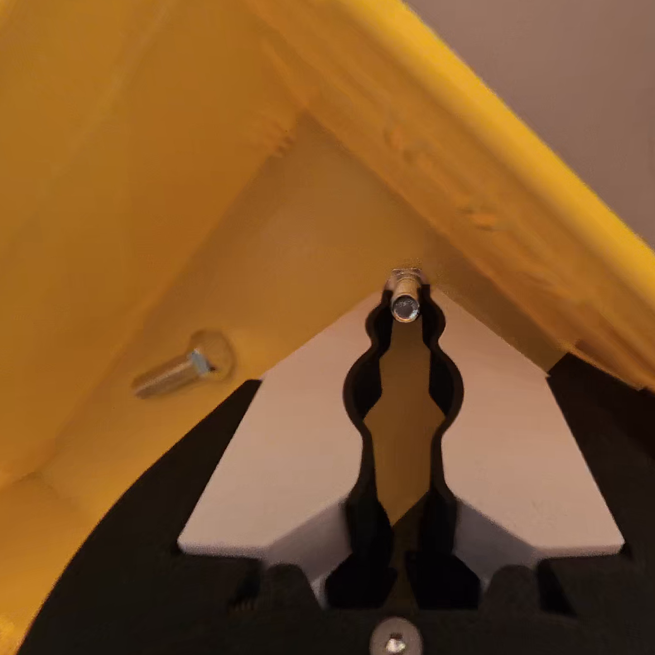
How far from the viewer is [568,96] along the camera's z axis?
0.474 feet

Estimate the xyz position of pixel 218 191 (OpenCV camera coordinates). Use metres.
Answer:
(-0.033, -0.044, 0.156)

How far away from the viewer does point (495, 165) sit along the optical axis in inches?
2.62

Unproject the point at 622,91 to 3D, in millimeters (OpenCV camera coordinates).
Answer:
(102, -82, 141)

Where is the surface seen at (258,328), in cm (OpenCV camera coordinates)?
(-2.5, 0.1, 18.0)

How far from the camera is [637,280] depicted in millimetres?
62

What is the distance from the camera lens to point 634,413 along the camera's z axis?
10.8 cm

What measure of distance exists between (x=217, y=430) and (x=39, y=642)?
0.118ft

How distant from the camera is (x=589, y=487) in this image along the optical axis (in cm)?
6.5

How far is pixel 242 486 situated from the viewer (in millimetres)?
76

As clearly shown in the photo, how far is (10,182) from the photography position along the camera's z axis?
9.2cm

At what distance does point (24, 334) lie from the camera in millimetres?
133

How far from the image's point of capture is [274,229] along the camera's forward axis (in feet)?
0.558

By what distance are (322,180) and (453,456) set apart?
0.118 meters
